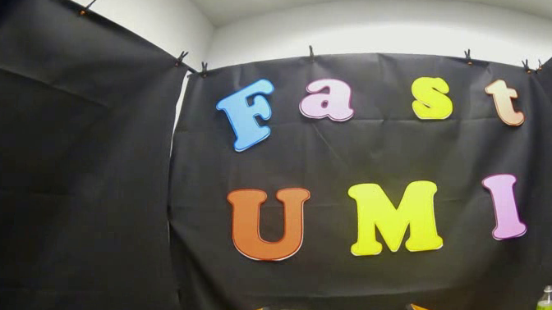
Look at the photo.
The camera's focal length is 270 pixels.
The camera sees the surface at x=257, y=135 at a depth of 1.102 metres.
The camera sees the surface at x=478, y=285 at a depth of 0.607 metres.
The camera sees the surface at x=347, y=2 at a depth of 2.087 metres.
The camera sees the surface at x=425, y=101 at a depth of 1.001 metres.
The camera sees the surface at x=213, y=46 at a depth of 2.370 metres.
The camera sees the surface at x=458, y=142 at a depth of 0.886 metres.
